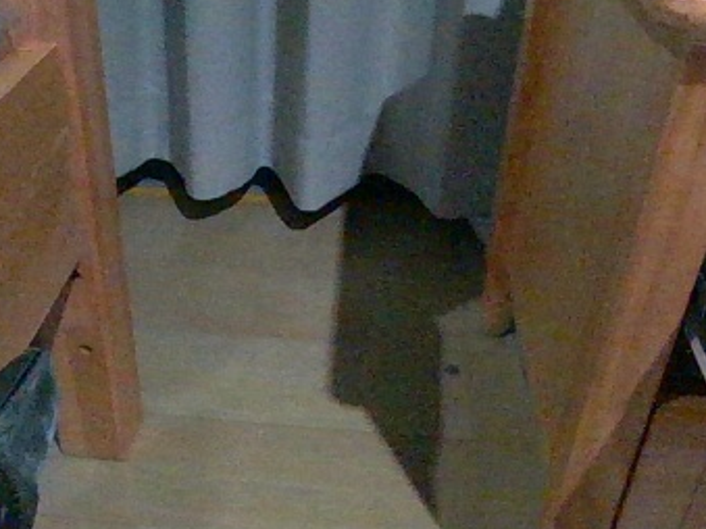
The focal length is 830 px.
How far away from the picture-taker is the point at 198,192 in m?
1.04

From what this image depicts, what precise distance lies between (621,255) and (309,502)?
1.241 feet

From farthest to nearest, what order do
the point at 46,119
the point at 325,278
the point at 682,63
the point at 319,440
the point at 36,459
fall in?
the point at 325,278, the point at 319,440, the point at 46,119, the point at 682,63, the point at 36,459

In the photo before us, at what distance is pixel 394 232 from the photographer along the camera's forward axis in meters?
1.04

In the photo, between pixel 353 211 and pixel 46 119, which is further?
pixel 353 211

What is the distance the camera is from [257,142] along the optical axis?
3.391 feet

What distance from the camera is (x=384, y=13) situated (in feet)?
3.02

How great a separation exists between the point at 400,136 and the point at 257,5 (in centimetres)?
24.7

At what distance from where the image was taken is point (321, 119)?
3.162 ft

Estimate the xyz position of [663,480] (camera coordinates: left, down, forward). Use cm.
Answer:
(-18.9, 13.1, 52.5)

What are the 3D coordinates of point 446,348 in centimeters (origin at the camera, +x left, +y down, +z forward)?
(-9.5, 8.5, 86.9)

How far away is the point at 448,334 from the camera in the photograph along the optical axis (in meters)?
0.89

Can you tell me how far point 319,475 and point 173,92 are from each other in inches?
19.85

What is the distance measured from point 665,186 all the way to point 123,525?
1.639 ft

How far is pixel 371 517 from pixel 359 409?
12.1cm

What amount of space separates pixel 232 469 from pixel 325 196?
40.7 cm

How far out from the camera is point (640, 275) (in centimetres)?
43.2

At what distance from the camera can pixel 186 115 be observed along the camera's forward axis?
3.222ft

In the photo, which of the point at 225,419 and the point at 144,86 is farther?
the point at 144,86

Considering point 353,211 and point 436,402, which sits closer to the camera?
point 436,402

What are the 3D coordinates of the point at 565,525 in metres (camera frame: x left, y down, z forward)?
(-0.135, 0.166, 0.547)

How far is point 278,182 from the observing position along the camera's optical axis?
1.14 m

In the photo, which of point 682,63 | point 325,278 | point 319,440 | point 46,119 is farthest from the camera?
point 325,278
